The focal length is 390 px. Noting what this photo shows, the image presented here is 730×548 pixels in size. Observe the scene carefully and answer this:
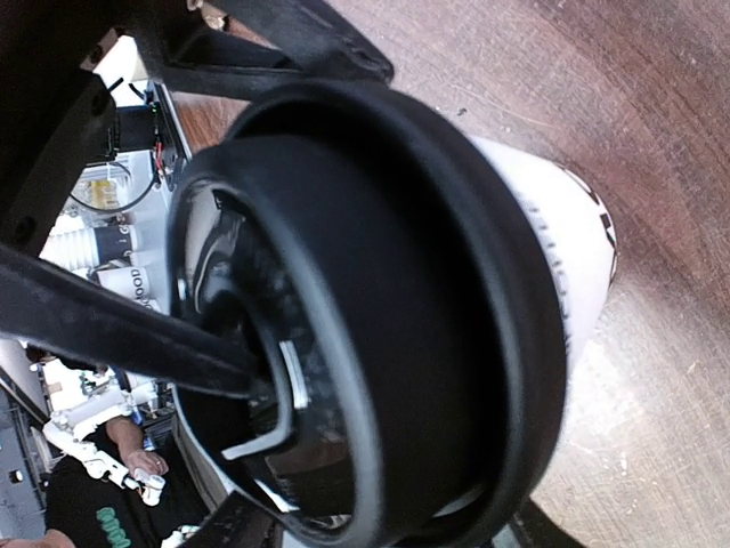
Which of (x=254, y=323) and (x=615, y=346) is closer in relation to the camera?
(x=254, y=323)

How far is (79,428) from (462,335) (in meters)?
1.138

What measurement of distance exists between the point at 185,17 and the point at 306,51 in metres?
0.045

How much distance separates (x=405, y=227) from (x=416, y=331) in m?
0.011

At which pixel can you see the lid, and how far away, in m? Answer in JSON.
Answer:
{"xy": [456, 320], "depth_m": 0.039}

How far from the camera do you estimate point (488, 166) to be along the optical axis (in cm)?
3.9

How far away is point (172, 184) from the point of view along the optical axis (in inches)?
16.91

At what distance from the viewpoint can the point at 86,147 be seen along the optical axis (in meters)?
0.084

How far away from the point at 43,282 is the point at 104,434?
111.7 cm

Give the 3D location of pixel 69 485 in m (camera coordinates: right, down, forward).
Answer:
(-0.813, 0.578, 0.708)

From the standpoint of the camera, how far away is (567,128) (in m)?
0.120

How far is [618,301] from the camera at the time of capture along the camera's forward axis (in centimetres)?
12.0

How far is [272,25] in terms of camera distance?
0.064 meters

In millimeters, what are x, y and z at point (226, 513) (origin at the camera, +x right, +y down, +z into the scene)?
(-29, 49, 64)

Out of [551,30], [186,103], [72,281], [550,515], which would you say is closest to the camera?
[72,281]

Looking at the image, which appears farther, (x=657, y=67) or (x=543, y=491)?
(x=543, y=491)

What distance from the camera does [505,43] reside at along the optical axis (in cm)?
12.7

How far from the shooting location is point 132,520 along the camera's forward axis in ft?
2.370
